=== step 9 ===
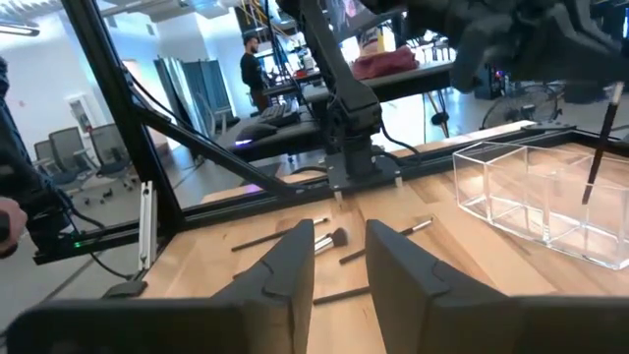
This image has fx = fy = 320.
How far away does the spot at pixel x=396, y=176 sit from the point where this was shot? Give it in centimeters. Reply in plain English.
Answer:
The photo places the spot at pixel x=396, y=176 at a depth of 54.0 cm.
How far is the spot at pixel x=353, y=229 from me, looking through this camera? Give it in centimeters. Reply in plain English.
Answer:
Judging by eye, the spot at pixel x=353, y=229 is 45.1 cm from the camera.
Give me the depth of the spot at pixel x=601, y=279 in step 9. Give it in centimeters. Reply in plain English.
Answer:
The z-distance from the camera to the spot at pixel x=601, y=279 in step 9 is 27.2 cm.
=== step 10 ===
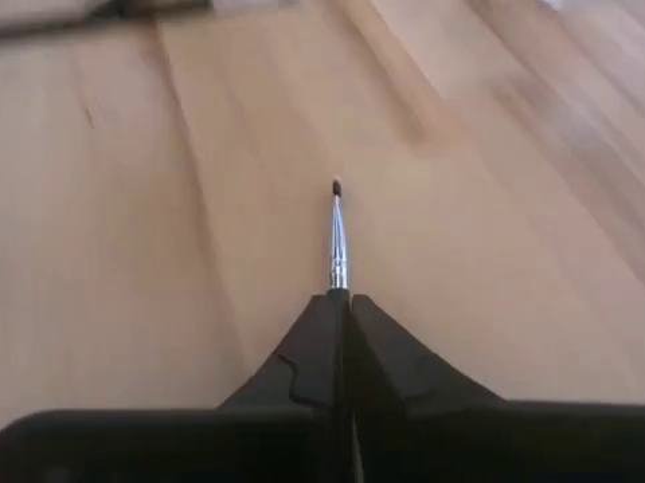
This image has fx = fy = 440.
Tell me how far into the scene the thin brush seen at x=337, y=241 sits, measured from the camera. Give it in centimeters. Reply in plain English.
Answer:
The photo places the thin brush seen at x=337, y=241 at a depth of 13.7 cm.
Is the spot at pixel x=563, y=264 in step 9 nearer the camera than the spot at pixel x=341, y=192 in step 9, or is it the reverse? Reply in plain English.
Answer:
For the spot at pixel x=563, y=264 in step 9 versus the spot at pixel x=341, y=192 in step 9, closer to the camera is the spot at pixel x=563, y=264 in step 9.
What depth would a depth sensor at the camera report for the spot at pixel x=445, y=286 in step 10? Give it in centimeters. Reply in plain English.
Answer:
Measured from the camera, the spot at pixel x=445, y=286 in step 10 is 13.3 cm away.
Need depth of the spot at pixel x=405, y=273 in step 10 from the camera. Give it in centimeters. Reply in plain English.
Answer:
The distance between the lens and the spot at pixel x=405, y=273 in step 10 is 13.4 cm.
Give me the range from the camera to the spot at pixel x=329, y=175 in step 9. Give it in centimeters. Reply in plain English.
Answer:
The spot at pixel x=329, y=175 in step 9 lies at roughly 59.4 cm from the camera.
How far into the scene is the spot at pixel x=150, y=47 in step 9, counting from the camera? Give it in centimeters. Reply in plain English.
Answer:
The photo places the spot at pixel x=150, y=47 in step 9 at a depth of 427.9 cm.
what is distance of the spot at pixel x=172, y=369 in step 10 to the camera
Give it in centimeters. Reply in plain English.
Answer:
The camera is separated from the spot at pixel x=172, y=369 in step 10 by 11.4 cm.
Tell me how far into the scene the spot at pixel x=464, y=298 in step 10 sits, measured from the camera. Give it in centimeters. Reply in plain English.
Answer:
Relative to the camera, the spot at pixel x=464, y=298 in step 10 sits at a depth of 13.1 cm.
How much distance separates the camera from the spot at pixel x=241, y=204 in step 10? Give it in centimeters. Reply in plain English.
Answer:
The spot at pixel x=241, y=204 in step 10 sits 14.1 cm from the camera.
